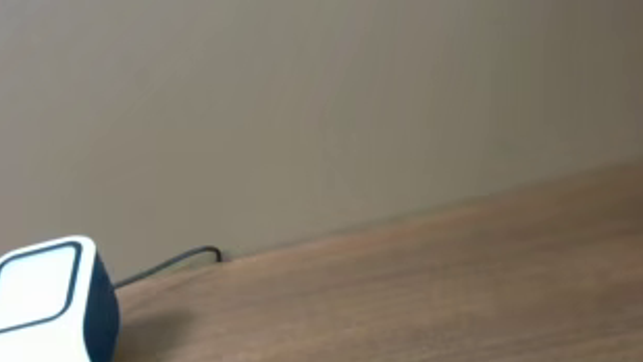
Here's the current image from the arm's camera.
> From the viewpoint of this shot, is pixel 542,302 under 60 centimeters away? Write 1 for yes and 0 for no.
1
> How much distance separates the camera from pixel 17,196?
approx. 61.6 centimeters
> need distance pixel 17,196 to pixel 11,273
approx. 12.0 centimeters
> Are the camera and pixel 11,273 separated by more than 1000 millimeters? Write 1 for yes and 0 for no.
0
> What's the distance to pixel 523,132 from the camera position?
approx. 60.6 centimeters
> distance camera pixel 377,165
approx. 61.4 centimeters
